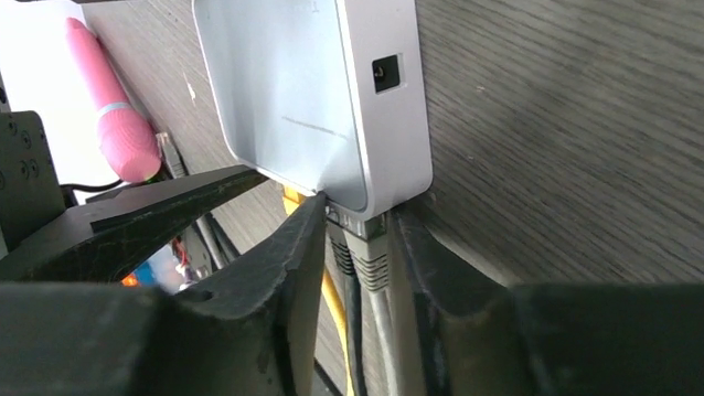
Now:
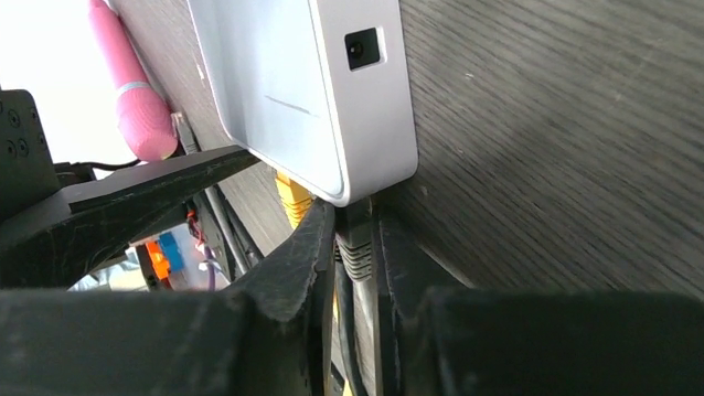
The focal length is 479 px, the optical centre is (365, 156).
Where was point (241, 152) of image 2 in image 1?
[249, 172]
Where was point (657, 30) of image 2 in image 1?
[652, 46]
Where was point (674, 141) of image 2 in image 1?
[669, 140]
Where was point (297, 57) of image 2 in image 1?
[318, 73]
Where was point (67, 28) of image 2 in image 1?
[41, 49]
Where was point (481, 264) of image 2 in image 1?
[489, 261]
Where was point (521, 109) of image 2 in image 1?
[530, 117]
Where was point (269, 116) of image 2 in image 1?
[282, 129]
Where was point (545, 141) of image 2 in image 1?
[553, 145]
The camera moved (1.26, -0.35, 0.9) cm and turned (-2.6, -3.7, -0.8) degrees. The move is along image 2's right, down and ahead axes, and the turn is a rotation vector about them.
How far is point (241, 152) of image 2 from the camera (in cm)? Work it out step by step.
In image 1: (249, 172)
Lens distortion: small
With the camera's turn undone = (249, 172) rotated by (2.6, 3.7, 0.8) degrees = (281, 149)
Parallax in x = 281 - 241 = 40 px
Pixels from centre = 281 - 365 = -84 px
Depth = (focal length * move right - pixels from centre * move ahead) / parallax = (479 * 1.26 - (-84) * 0.9) / 40 = (603.54 - (-75.6)) / 40 = 679.14 / 40 = 17.0 cm
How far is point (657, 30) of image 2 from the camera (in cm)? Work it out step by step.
In image 1: (652, 46)
Lens distortion: small
With the camera's turn undone = (652, 46) rotated by (2.6, 3.7, 0.8) degrees = (701, 22)
Parallax in x = 701 - 657 = 44 px
Pixels from centre = 701 - 365 = 336 px
Depth = (focal length * move right - pixels from centre * move ahead) / parallax = (479 * 1.26 - 336 * 0.9) / 44 = (603.54 - 302.4) / 44 = 301.14 / 44 = 6.8 cm
